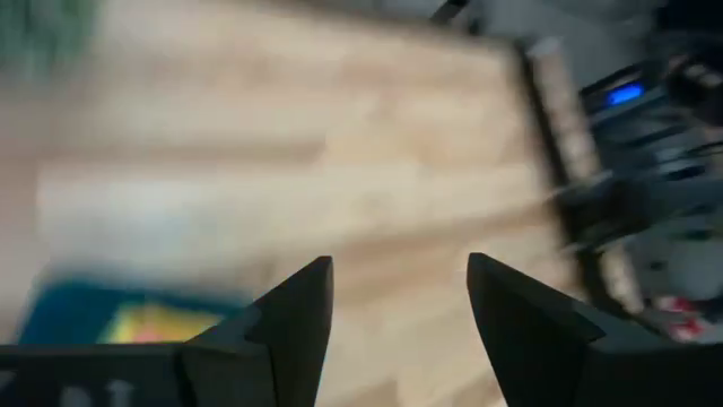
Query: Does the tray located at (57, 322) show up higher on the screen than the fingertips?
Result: no
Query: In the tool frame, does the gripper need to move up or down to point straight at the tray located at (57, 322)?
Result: down
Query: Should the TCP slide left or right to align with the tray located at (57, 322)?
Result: left
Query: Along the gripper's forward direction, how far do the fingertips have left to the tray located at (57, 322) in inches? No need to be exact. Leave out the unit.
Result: 5
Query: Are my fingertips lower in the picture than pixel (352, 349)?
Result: no
